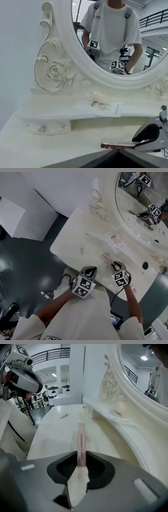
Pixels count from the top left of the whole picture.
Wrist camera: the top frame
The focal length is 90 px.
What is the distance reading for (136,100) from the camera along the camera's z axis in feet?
1.160

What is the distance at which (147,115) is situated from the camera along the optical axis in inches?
10.28

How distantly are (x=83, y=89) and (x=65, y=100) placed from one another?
0.079 meters

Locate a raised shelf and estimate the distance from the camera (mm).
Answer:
(54, 116), 260 mm

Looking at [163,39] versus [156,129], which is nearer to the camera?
[156,129]

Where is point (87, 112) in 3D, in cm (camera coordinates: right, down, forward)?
(0.9, 8.6, 27.2)

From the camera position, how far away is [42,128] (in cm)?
27.4

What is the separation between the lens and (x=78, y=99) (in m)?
0.342

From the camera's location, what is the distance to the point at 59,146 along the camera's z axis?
0.826 feet

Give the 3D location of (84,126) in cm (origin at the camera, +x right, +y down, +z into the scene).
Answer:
(-0.6, 16.3, 33.2)

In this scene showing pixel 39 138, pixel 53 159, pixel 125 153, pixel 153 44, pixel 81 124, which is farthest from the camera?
pixel 153 44

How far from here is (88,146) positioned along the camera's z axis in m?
0.249

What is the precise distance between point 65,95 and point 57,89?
0.128 feet

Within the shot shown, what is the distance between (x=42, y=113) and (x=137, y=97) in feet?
1.260

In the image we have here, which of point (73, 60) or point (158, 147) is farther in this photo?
point (73, 60)

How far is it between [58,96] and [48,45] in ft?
0.596

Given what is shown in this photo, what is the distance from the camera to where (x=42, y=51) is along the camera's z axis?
1.064ft

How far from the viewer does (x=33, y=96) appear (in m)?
0.365
